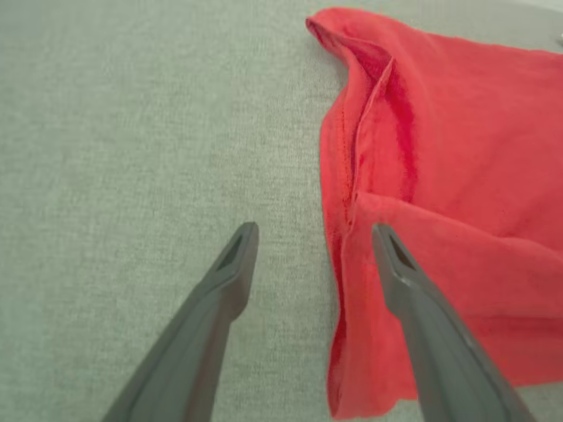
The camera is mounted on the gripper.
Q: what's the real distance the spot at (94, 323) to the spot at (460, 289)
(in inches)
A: That's roughly 6.7 inches.
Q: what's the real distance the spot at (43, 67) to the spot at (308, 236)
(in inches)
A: That's roughly 8.1 inches.
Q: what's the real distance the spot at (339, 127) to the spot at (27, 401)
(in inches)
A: That's roughly 7.9 inches.
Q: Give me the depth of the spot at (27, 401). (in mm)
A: 117 millimetres, roughly.
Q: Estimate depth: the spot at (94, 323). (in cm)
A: It's about 12.7 centimetres away.
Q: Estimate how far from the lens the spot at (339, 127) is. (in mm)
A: Approximately 171 millimetres.
